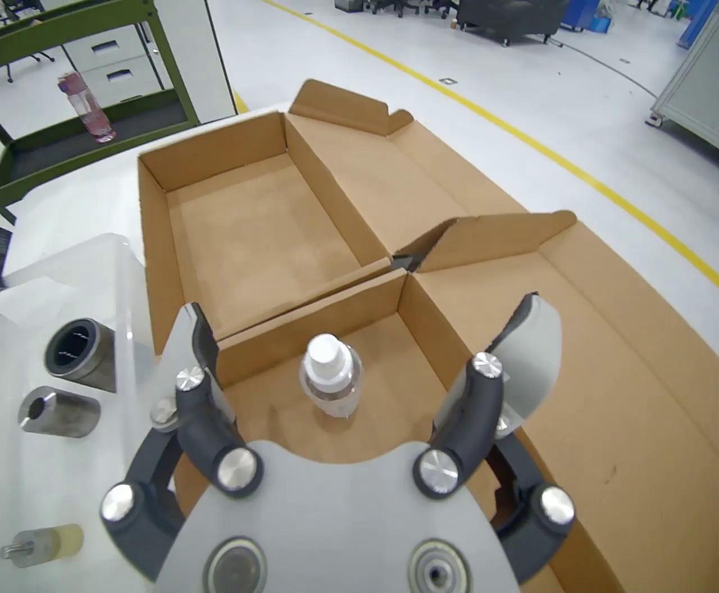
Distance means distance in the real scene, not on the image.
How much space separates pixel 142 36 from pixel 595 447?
84.14 inches

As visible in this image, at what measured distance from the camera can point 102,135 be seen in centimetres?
85.8

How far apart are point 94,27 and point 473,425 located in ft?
3.40

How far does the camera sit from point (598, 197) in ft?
4.09

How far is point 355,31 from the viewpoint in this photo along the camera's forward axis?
2648 millimetres

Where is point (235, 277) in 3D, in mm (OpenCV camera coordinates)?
(-139, -14, 321)

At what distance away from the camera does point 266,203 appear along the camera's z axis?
15.09 inches

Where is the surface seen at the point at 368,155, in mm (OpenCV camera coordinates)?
(26, -195, 389)

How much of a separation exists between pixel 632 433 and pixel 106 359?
1.438 feet

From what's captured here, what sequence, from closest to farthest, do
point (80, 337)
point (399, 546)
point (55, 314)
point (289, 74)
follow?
point (399, 546) → point (80, 337) → point (55, 314) → point (289, 74)

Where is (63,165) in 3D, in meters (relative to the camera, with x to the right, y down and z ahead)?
(-0.831, -0.359, 0.715)

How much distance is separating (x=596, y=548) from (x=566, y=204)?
149.9 cm

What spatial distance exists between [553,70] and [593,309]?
312.9 centimetres

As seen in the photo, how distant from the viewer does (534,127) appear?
63.16 inches

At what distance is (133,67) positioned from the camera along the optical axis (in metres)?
1.30

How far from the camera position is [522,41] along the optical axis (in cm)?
260.9

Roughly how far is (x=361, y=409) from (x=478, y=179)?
1.221 ft

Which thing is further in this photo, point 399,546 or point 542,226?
point 542,226

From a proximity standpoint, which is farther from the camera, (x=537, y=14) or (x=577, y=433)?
(x=537, y=14)

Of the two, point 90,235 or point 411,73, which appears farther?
point 411,73

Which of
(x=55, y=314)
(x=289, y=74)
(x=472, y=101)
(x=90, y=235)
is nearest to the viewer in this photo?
(x=55, y=314)

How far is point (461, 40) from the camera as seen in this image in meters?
2.53

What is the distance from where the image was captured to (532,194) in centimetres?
124.4
